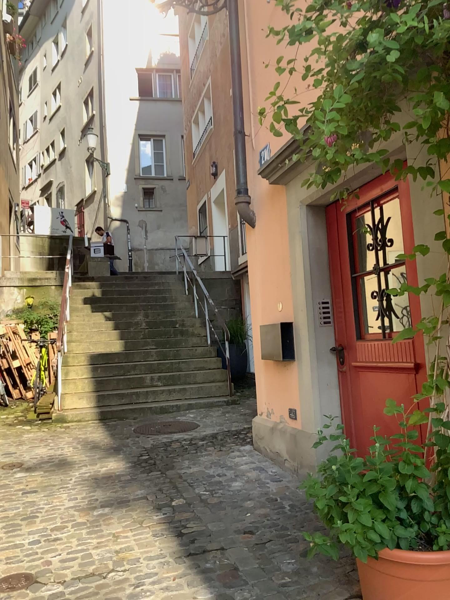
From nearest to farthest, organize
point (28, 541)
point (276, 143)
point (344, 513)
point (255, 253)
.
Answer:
1. point (344, 513)
2. point (28, 541)
3. point (276, 143)
4. point (255, 253)

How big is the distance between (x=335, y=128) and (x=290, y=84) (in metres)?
1.60

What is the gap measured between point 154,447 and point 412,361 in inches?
108

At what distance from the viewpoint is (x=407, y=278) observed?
8.35 feet

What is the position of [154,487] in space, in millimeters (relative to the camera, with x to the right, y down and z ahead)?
(-505, 1340, 3525)

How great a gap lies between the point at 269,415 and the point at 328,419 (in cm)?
197

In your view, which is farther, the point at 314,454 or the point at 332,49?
the point at 314,454

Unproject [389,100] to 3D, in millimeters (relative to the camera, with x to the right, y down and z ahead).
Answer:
(648, -785, 1977)

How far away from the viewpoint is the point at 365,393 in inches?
124

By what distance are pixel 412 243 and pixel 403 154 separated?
0.46 metres

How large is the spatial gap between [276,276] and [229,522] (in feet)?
6.63

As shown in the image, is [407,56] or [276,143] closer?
[407,56]

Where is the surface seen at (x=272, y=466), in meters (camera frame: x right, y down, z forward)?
(0.35, 1.29, 3.83)

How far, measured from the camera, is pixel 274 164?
11.3ft

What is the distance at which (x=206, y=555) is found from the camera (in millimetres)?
2494

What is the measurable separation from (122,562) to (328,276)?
2.17m

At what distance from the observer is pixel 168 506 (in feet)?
10.4

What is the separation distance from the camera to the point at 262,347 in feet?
13.3

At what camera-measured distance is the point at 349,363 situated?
3.36 m

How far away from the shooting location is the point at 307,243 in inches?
139

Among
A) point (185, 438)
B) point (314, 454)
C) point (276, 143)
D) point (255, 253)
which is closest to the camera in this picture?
point (314, 454)

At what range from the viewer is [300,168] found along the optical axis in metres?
3.38

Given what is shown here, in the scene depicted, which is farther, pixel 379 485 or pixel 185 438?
pixel 185 438
